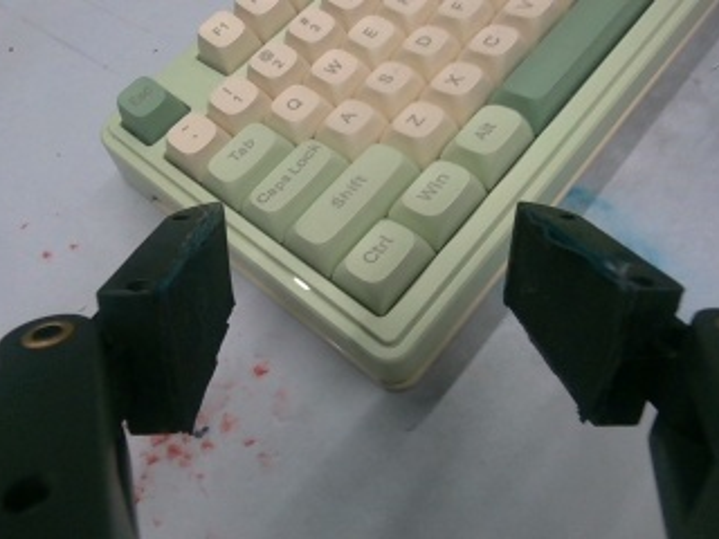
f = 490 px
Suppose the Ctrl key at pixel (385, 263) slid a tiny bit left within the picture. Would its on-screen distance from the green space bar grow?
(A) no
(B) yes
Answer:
B
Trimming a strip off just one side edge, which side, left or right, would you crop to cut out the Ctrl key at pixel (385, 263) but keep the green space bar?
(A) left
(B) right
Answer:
A
